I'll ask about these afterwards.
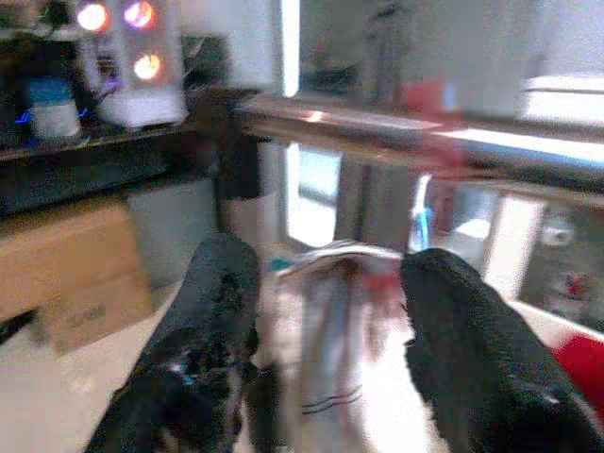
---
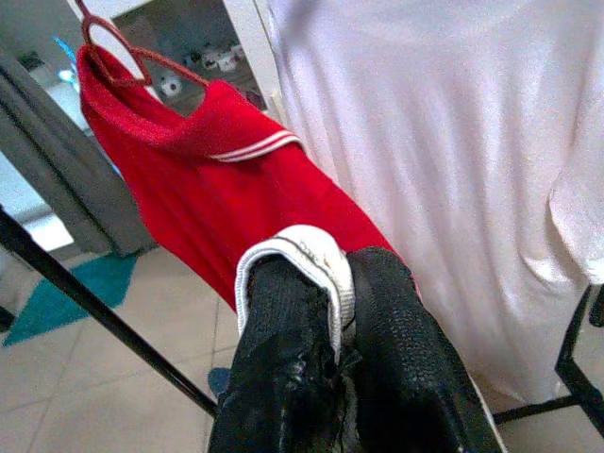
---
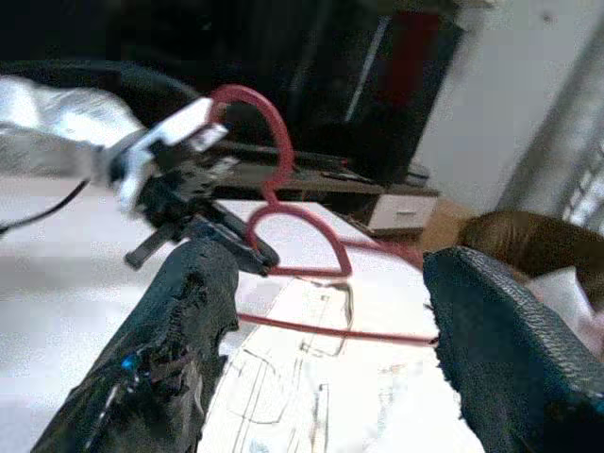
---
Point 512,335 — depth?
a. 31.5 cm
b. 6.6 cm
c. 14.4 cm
b
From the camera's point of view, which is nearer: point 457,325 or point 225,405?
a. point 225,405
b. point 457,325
b
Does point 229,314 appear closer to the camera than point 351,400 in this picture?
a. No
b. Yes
b
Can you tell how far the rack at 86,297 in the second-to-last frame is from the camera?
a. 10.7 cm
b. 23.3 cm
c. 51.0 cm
c
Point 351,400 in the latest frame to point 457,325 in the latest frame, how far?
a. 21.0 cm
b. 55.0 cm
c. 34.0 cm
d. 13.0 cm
c
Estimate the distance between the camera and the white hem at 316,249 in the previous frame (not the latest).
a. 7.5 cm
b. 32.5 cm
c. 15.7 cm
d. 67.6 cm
a
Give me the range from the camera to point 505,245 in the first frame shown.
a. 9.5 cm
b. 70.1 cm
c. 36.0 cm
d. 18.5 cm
b
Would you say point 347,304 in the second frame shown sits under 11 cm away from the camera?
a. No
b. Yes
b
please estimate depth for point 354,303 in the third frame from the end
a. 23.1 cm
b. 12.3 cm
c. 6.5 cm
a
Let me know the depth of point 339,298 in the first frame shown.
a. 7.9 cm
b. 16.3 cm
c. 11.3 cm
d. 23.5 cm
d
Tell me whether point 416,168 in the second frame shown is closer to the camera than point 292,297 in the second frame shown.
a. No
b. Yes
a
